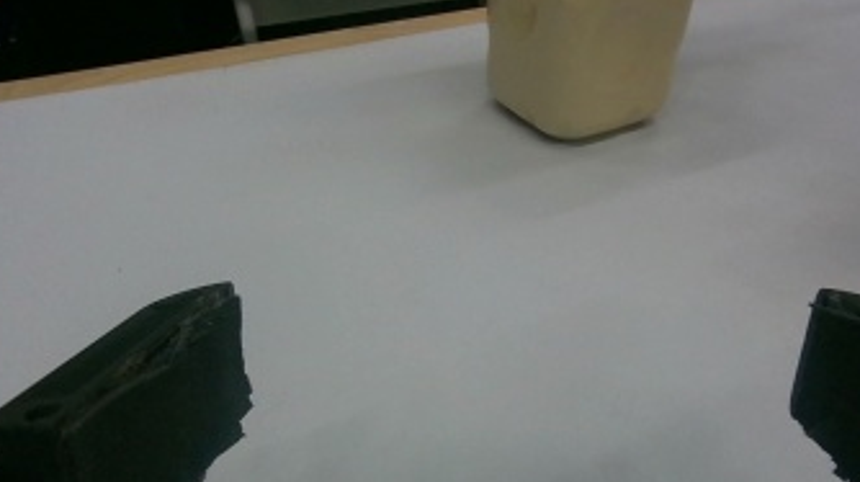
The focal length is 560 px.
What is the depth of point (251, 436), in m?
0.164
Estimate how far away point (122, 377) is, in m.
0.065
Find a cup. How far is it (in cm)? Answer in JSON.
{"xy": [590, 55], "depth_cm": 25.7}
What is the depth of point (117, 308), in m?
0.204
